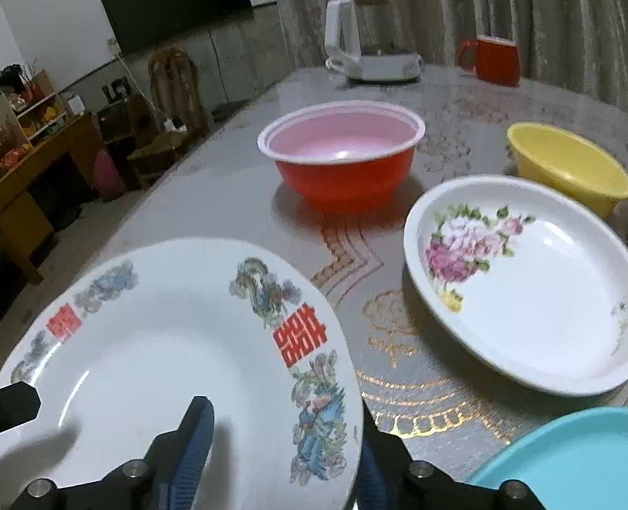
Operator: Judging from the image, how far is the white kettle seen at 366,38 from the white floral plate seen at 530,284 in inches? Roughly is fine. Digits only.
Robot: 19
Operator: Work out how far the white floral plate seen at 530,284 is from the camera's viewpoint. [inches] Roughly is fine. Digits only.
Robot: 6
Operator: Estimate how far from the lens the white kettle seen at 366,38 is. [inches] Roughly is fine. Digits only.
Robot: 18
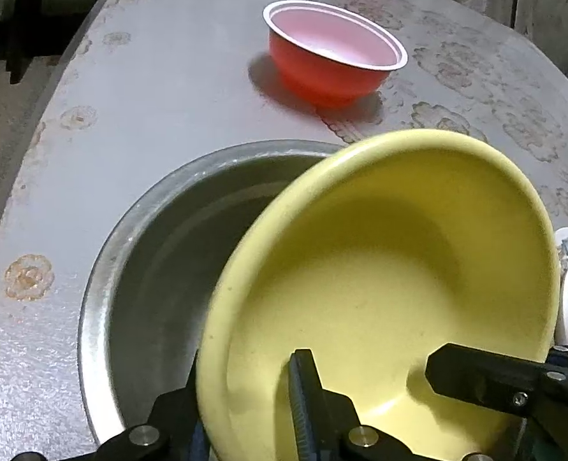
Operator: Judging from the image, how far is the steel basin seen at 155,271 from the yellow bowl seen at 384,297 in inches? Roughly is fine. Digits only.
Robot: 3
Operator: Work out how far the yellow bowl seen at 384,297 is from the camera's viewpoint. [inches] Roughly is fine. Digits only.
Robot: 5
Operator: Estimate how far from the lens the point at 329,77 is. [inches] Roughly is fine. Digits only.
Robot: 10
